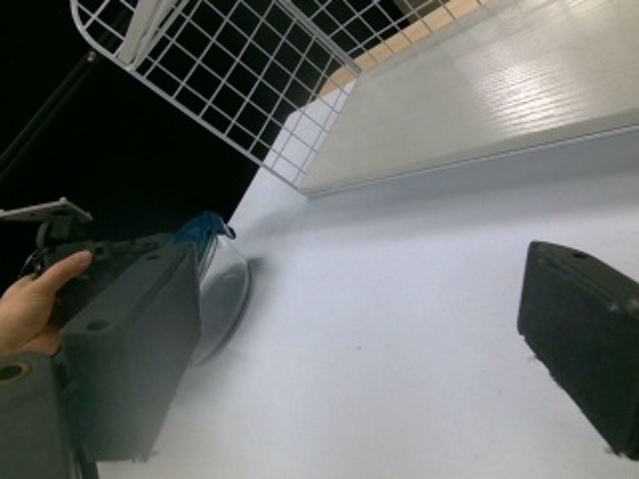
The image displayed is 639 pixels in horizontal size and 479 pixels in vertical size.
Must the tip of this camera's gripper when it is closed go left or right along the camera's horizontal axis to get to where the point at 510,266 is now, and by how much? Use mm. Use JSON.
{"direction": "right", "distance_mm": 79}

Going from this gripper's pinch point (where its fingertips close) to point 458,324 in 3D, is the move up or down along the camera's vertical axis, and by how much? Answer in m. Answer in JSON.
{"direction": "down", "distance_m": 0.034}

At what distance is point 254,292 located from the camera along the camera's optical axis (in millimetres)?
394

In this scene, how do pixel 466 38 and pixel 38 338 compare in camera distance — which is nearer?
pixel 466 38

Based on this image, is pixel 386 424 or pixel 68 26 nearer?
pixel 386 424

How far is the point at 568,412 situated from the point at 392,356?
0.091 m

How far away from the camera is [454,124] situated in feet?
0.896

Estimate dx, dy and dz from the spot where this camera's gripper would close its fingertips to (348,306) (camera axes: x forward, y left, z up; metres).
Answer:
(0.165, -0.009, -0.036)

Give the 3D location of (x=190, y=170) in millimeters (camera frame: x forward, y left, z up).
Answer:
(1321, 391, 209)

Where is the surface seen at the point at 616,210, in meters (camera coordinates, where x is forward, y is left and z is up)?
(0.175, -0.121, 0.012)

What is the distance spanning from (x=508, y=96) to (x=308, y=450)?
22.8cm

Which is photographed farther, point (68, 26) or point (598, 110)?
point (68, 26)

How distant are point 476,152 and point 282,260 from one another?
0.197 m

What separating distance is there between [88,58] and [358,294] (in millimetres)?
1260

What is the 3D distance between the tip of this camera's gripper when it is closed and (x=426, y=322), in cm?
12.2

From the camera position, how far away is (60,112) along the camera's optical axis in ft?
3.805

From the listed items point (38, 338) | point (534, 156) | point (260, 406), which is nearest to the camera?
point (534, 156)

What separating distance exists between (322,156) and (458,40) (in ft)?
0.498

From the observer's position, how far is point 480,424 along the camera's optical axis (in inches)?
6.71

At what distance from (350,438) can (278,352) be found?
0.105m

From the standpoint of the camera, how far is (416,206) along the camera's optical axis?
0.279m

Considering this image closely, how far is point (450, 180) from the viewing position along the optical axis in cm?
26.7

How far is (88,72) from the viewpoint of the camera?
3.938 ft

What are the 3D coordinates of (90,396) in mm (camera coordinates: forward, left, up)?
(66, 35, -24)

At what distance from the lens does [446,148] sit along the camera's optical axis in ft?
0.870

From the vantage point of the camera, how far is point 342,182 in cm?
35.6

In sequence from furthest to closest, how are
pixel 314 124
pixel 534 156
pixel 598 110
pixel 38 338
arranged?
pixel 314 124 → pixel 38 338 → pixel 534 156 → pixel 598 110
